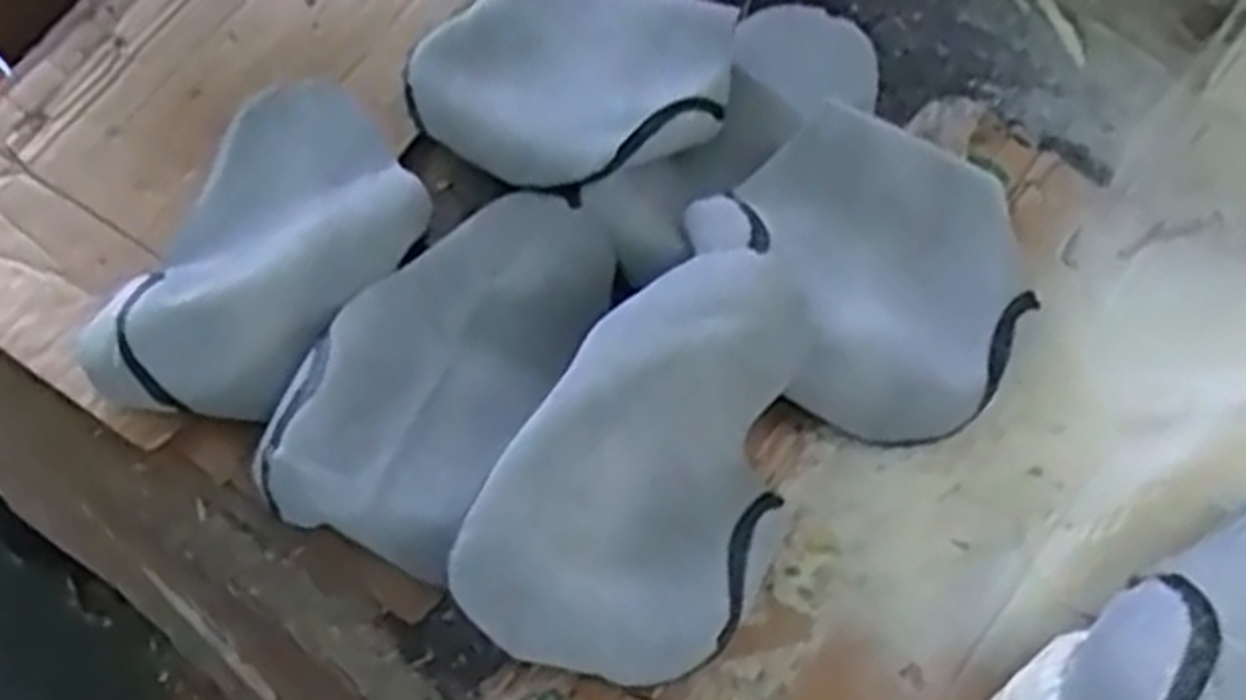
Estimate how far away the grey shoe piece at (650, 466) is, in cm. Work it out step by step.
Edge pixels: (773, 254), (536, 664)
Physical size ≈ 28.2 cm
Size in pixels = sqrt((773 - 536)^2 + (664 - 254)^2) = 474 px
Focal length ≈ 1170 px
Depth = focal length * physical size / size in pixels = 1170 * 28.2 / 474 = 69.6 cm
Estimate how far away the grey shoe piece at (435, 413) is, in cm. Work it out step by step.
Edge pixels: (540, 193), (340, 533)
Physical size ≈ 24.9 cm
Size in pixels = sqrt((540 - 340)^2 + (533 - 193)^2) = 394 px
Depth = focal length * physical size / size in pixels = 1170 * 24.9 / 394 = 73.9 cm
